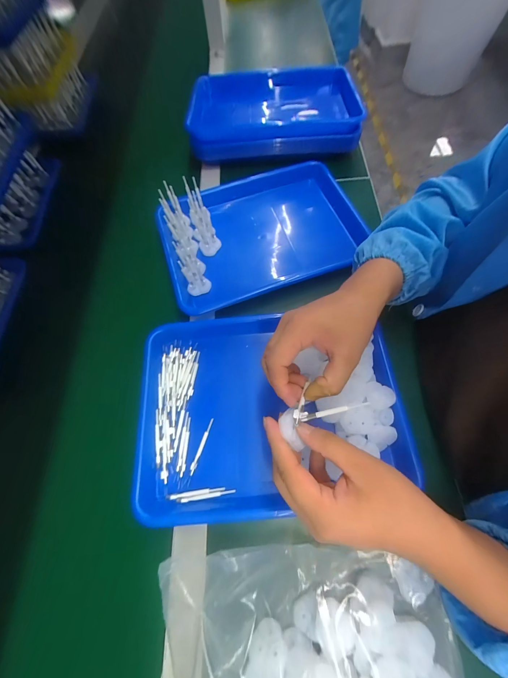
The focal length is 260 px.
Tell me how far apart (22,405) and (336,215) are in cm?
86.8

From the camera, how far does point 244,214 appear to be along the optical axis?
1.614ft

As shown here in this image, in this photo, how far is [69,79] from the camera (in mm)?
586

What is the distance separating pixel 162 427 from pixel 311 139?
569 millimetres

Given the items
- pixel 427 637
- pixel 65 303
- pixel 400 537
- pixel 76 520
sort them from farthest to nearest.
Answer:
pixel 65 303, pixel 76 520, pixel 427 637, pixel 400 537

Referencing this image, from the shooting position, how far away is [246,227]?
0.488 metres

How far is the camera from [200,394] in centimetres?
36.2

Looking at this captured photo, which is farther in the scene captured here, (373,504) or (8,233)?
(8,233)

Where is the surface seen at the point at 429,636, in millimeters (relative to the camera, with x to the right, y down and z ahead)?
(169, 285, 249)

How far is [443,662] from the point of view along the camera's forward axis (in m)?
0.251

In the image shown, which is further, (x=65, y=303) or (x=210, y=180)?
(x=65, y=303)

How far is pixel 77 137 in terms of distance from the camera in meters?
0.644

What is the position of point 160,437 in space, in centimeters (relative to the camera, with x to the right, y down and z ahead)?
(-12.3, 12.9, 34.1)

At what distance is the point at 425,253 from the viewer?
0.952ft

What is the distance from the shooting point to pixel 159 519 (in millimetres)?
291

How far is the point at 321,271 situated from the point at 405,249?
0.138m

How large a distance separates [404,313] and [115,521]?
0.768 metres

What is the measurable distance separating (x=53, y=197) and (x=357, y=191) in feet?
2.147

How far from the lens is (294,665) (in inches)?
9.57

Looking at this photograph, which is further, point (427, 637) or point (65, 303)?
point (65, 303)

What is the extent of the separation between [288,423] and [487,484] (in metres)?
0.221

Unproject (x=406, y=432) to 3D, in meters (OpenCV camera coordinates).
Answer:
(0.186, 0.114, 0.317)

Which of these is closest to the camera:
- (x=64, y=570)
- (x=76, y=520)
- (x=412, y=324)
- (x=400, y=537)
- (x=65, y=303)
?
(x=400, y=537)
